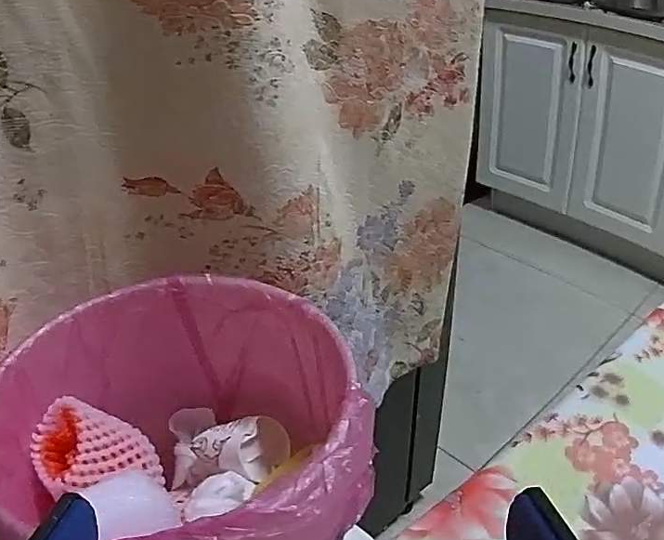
Along the camera's viewing axis, the spot at pixel x=32, y=92 is 324 mm out.
Of the spot at pixel x=201, y=382 and the spot at pixel x=383, y=358, the one with the larger depth is the spot at pixel x=383, y=358.
In camera coordinates, the spot at pixel x=436, y=281 has a depth of 681 mm.
The z-distance from the camera to the spot at pixel x=662, y=173 is 1482 mm.
The spot at pixel x=383, y=358 lies at a distance from the spot at pixel x=201, y=382 of about 257 mm.
In the depth comparison of the spot at pixel x=6, y=207 and the spot at pixel x=457, y=407, the closer one is the spot at pixel x=6, y=207.
